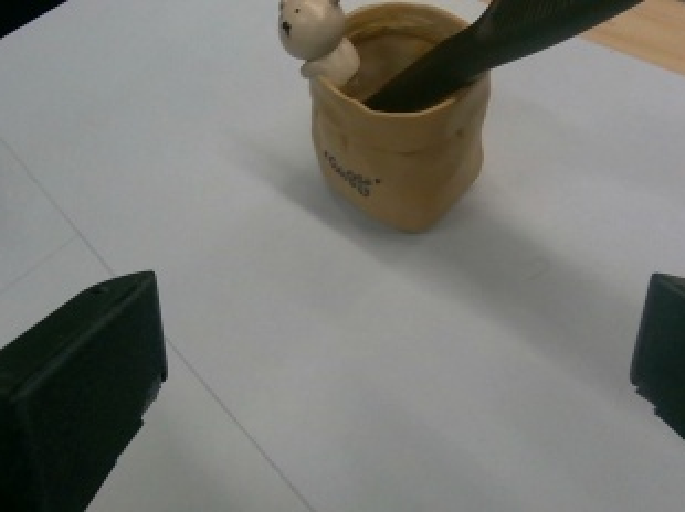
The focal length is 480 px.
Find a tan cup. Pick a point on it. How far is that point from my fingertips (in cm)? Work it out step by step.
Where the fingertips would meet: at (390, 292), depth: about 11.2 cm
Tan cup: at (401, 160), depth: about 19.5 cm
Forward = object depth - fingertip depth = 19.5 - 11.2 = 8.3 cm
Right of the fingertips: about 1.1 cm
Down from the fingertips: about -4.9 cm
Total distance = sqrt(forward^2 + right^2 + down^2) = sqrt(8.3^2 + 1.1^2 + (-4.9)^2) = 9.7 cm
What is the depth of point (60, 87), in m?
0.350
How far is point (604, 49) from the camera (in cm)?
29.2
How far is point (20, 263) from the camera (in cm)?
26.8
